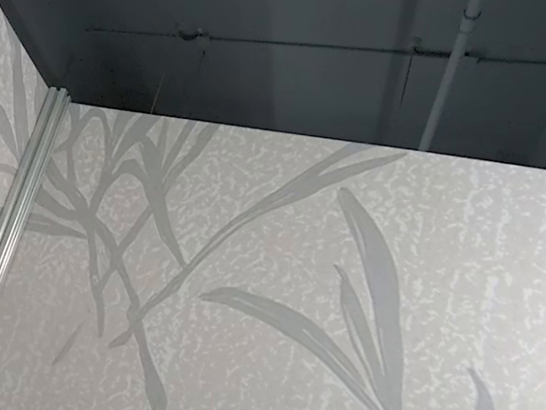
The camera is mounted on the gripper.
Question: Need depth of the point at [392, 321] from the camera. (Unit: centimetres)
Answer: 79.7

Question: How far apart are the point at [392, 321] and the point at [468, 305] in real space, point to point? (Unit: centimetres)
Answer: 8.6

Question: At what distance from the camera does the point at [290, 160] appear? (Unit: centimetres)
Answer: 88.8

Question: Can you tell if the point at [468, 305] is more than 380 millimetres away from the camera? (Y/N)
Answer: Y

